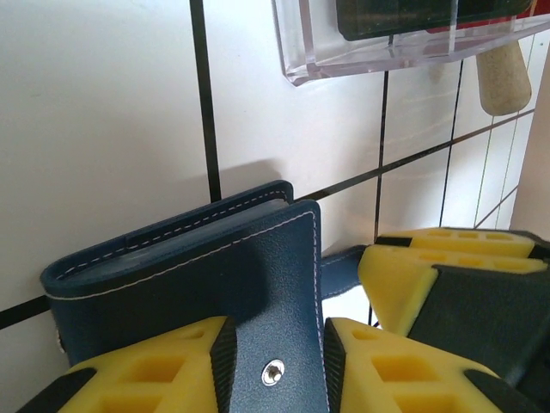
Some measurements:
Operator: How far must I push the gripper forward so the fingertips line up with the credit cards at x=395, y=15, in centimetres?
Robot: I'd say 5.1 centimetres.
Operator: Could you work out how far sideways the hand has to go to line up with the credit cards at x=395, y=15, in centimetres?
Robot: Estimate: 3.6 centimetres right.
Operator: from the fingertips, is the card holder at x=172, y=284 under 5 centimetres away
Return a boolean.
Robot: true
